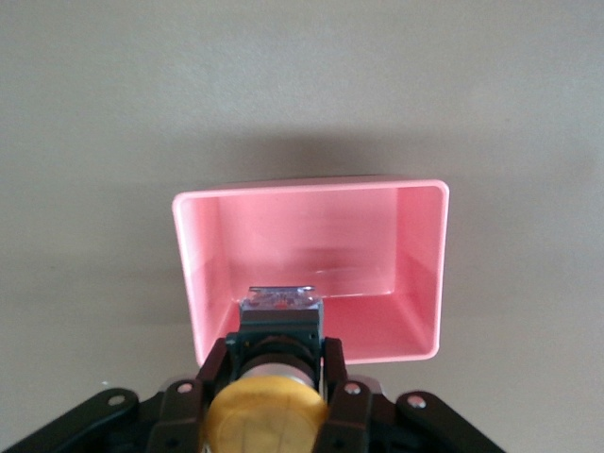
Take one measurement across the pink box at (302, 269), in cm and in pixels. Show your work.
Actual size ≈ 14.3 cm
Edges: (183, 271), (441, 268)
Size in pixels = √((441 − 183)² + (271 − 268)²) = 258 px
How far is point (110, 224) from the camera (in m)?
0.264
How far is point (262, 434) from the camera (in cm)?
10.8
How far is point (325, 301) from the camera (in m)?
0.281
